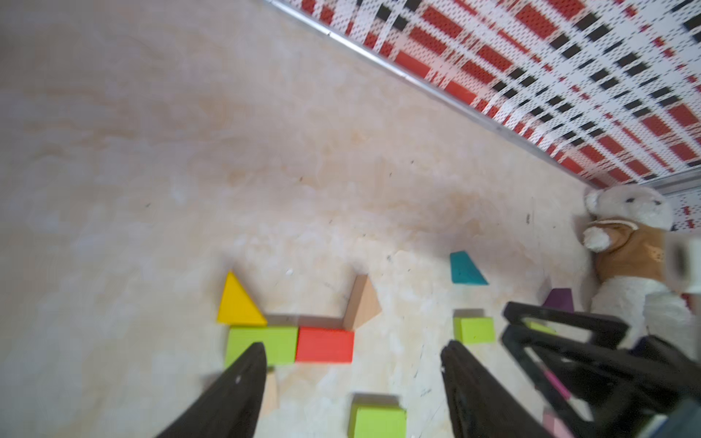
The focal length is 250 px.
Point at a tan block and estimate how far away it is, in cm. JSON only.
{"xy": [363, 309], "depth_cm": 25.5}
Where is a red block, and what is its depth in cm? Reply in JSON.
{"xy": [325, 345], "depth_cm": 24.5}
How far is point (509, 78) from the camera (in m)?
0.45
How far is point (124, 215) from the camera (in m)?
0.22
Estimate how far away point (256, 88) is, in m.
0.30
